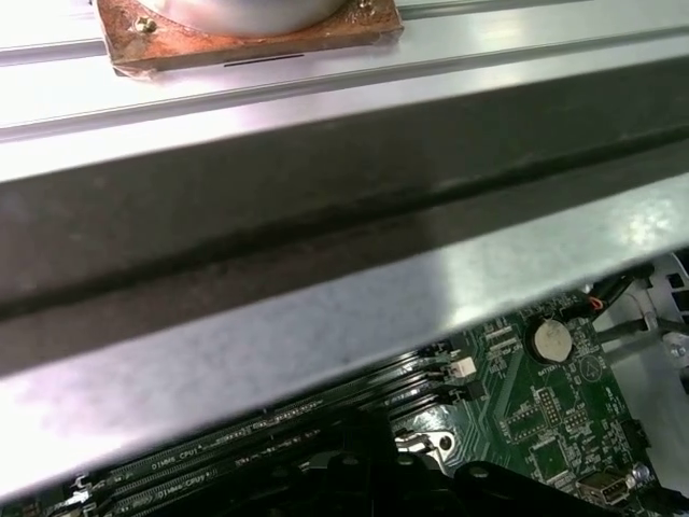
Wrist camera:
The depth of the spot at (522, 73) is 267 millimetres.
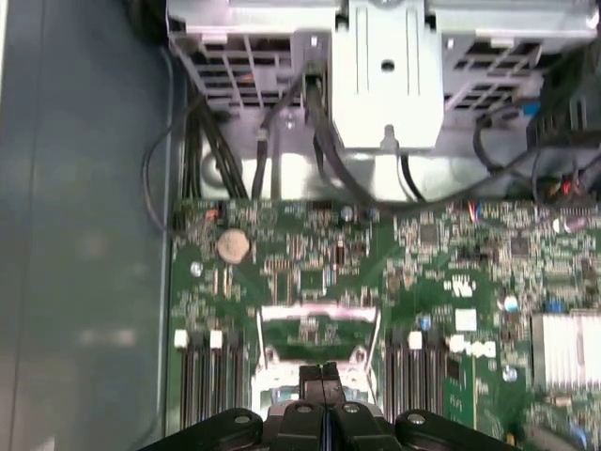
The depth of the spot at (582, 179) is 229 millimetres.
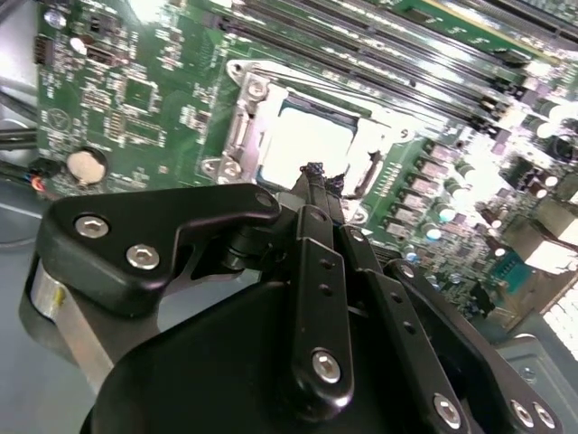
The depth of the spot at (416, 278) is 117 millimetres.
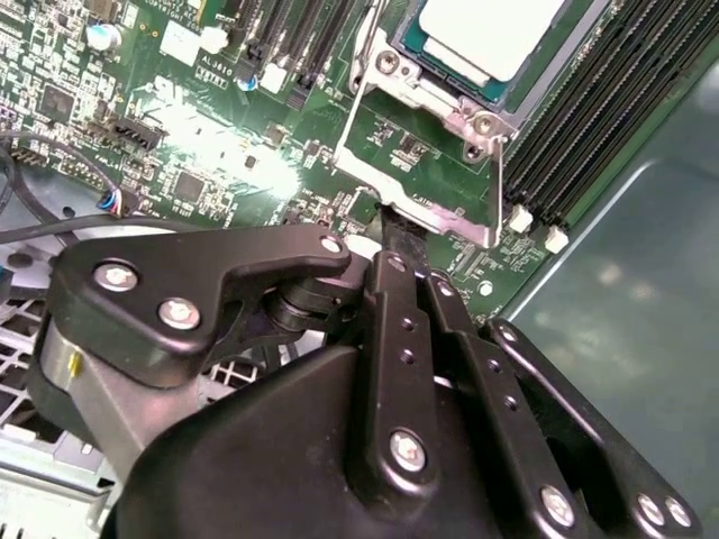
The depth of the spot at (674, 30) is 169 millimetres.
